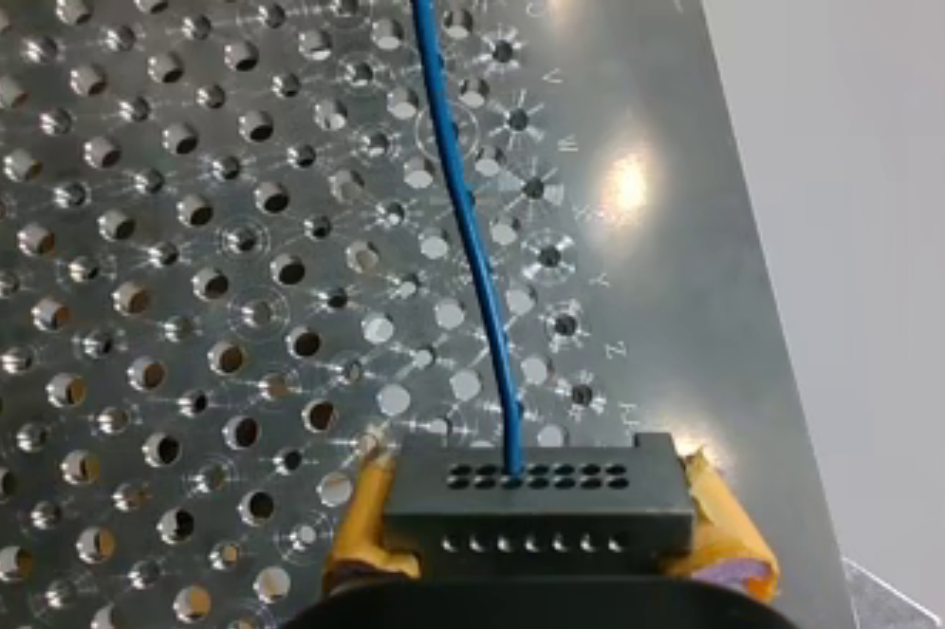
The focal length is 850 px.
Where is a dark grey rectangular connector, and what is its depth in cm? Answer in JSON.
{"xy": [590, 516], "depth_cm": 11.5}
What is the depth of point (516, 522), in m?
0.12
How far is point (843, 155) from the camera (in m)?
0.26
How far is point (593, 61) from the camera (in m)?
0.25
